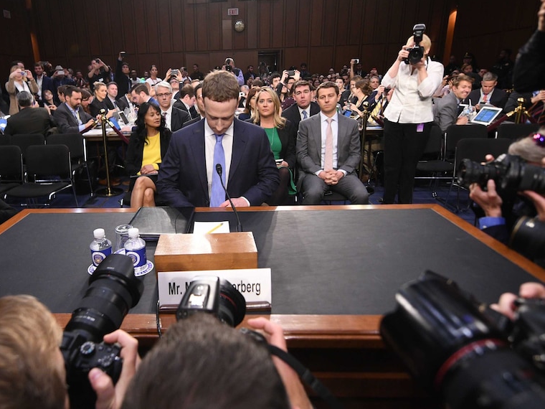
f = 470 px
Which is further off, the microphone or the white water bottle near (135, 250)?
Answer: The microphone
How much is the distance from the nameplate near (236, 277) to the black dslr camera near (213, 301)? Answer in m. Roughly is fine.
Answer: 0.4 m
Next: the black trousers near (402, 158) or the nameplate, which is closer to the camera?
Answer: The nameplate
